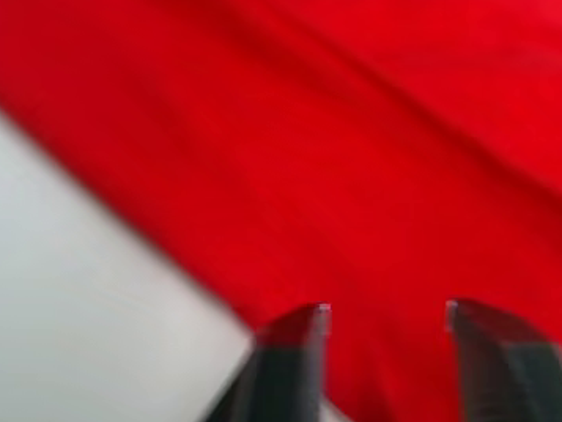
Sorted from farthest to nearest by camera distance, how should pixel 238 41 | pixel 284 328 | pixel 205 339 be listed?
pixel 238 41 > pixel 205 339 > pixel 284 328

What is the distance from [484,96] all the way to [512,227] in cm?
4.8

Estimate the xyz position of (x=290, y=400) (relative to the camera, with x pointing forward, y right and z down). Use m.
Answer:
(0.068, 0.001, 0.021)

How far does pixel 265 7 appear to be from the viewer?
0.650 feet

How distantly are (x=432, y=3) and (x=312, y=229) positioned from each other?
0.106 metres

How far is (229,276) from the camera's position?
137 mm

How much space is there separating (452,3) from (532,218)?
3.72 inches

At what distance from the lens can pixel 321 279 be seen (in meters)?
0.136

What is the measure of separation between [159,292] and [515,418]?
0.092 m

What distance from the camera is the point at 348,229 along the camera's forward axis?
0.146m

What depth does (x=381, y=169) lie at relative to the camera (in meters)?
0.161

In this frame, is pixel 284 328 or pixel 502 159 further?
pixel 502 159

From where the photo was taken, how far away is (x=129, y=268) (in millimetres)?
144

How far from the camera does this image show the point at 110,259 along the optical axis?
146 millimetres

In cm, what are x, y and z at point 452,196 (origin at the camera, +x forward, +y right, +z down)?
(15.4, 4.4, -0.4)

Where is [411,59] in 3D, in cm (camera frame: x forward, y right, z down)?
(18.8, 4.0, -4.6)

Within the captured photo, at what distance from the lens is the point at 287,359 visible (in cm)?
7.4

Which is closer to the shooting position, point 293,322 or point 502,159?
point 293,322

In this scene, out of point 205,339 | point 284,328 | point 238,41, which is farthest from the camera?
point 238,41

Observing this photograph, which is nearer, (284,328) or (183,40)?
(284,328)

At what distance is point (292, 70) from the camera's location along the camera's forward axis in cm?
18.4

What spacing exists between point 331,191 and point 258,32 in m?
0.064

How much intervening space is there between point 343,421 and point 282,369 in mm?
48
